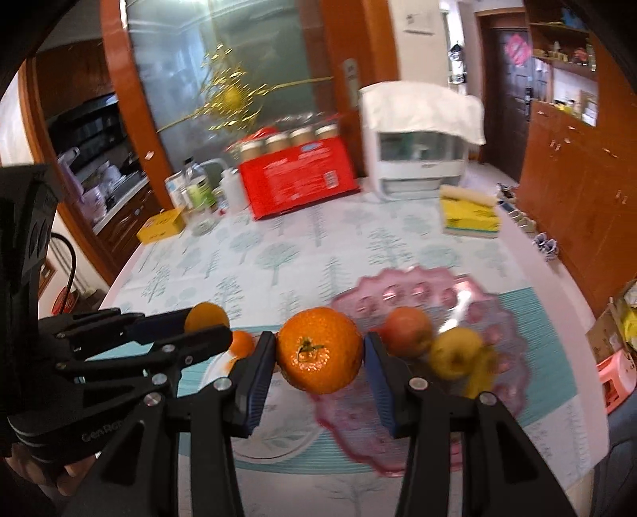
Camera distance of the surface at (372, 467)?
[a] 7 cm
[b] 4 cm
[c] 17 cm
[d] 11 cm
c
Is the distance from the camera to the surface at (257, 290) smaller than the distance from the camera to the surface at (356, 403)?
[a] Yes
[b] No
b
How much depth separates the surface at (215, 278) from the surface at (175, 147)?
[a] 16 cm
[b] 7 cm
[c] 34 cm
a
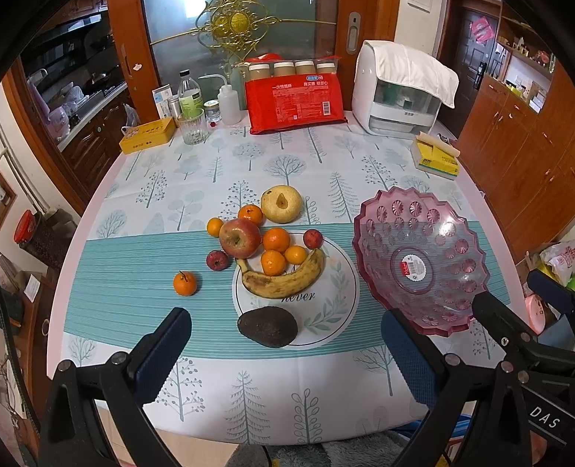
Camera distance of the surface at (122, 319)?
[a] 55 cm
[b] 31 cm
b
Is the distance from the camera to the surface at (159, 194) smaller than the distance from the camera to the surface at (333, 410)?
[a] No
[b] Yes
a
